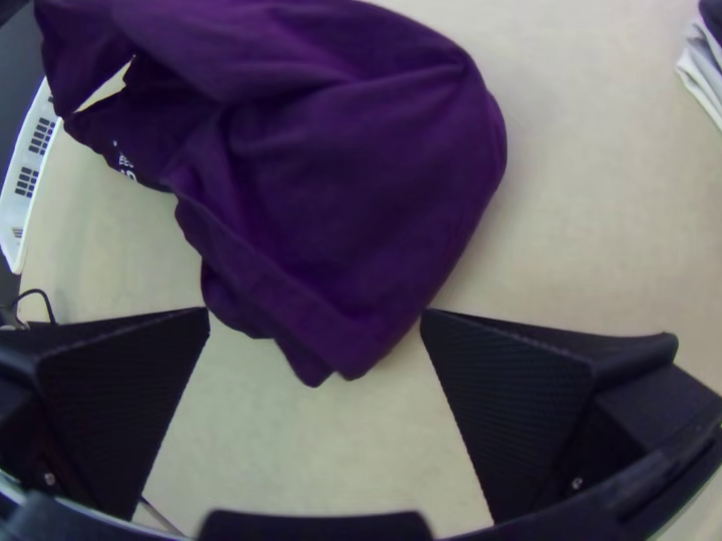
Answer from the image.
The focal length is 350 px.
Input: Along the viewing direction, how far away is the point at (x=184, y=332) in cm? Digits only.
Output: 8.5
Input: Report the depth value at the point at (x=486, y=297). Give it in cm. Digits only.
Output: 19.4
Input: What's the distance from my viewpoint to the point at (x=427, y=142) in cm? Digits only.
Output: 16.0
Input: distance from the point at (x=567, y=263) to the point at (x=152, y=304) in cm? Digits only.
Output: 32.7
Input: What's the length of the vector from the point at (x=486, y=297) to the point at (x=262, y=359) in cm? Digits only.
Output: 15.6
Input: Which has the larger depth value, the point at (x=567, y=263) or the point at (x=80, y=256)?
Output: point at (x=80, y=256)
